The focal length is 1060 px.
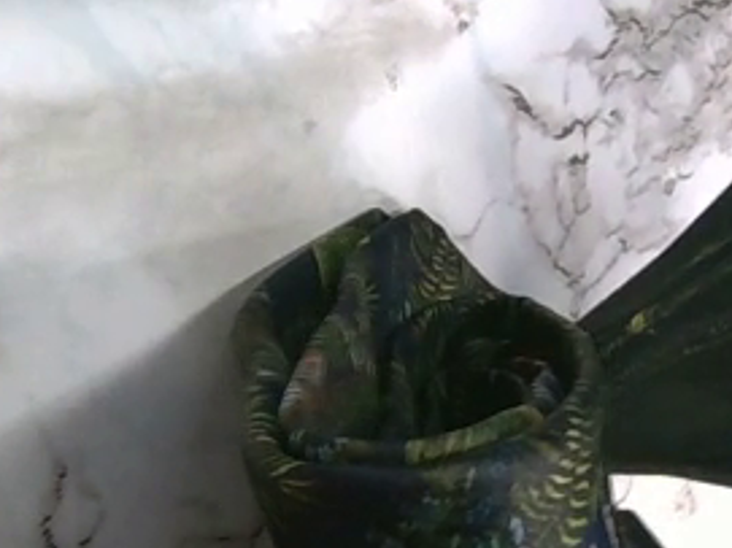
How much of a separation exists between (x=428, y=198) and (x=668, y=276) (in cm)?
4.8

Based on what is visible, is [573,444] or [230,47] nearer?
[573,444]

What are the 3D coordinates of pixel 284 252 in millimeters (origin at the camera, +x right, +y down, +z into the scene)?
(-12, -3, 163)

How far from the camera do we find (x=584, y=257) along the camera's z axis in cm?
21.8

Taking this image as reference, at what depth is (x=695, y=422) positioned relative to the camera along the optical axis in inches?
6.32

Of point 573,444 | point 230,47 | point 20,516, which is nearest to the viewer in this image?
point 573,444

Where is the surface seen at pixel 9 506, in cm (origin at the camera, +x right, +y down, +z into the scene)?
(-4.3, 2.8, 13.3)

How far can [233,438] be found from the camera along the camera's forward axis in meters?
0.156

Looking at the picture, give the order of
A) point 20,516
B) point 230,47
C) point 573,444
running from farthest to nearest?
point 230,47 → point 20,516 → point 573,444

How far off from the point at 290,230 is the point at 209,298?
1.8 centimetres

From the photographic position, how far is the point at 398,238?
0.152 metres

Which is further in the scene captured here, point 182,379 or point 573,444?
point 182,379

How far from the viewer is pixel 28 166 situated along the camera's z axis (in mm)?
136

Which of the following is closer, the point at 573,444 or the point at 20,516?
the point at 573,444

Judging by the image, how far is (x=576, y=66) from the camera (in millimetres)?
216

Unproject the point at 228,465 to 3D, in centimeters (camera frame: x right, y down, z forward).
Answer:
(-2.0, 2.8, 15.5)

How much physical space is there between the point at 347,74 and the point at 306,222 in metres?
0.025

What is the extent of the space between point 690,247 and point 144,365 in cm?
7.9

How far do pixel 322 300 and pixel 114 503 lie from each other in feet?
0.125

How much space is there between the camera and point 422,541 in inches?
3.84

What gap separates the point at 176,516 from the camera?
0.149 metres

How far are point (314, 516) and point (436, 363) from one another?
0.131ft

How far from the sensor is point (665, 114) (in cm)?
24.1
